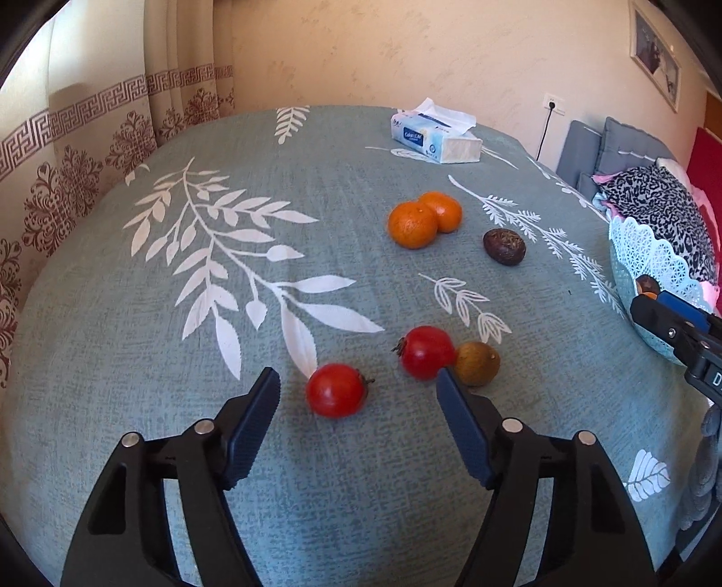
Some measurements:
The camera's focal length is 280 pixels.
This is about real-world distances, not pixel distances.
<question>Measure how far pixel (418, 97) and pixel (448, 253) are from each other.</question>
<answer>1086 millimeters</answer>
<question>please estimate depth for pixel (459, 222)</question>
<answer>231 millimeters</answer>
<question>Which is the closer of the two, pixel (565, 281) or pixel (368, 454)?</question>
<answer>Pixel (368, 454)</answer>
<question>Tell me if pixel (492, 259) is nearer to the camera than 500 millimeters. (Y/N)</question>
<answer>Y</answer>
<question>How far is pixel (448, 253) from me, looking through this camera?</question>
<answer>220 millimeters</answer>
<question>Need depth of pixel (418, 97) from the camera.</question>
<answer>925 millimeters</answer>
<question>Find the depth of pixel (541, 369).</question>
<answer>149 millimeters</answer>
